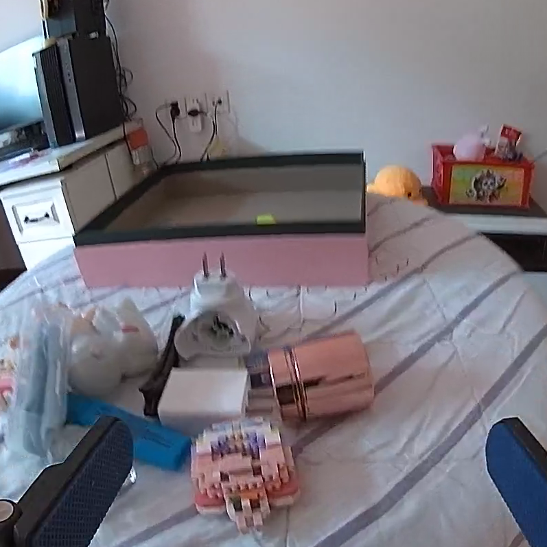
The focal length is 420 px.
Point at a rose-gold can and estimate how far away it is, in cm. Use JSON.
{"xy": [320, 378], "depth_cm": 22.1}
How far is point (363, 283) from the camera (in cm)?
35.5
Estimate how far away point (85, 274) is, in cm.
38.7
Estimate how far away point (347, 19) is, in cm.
121.0
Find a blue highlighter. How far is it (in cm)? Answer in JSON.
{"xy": [160, 447], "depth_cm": 21.1}
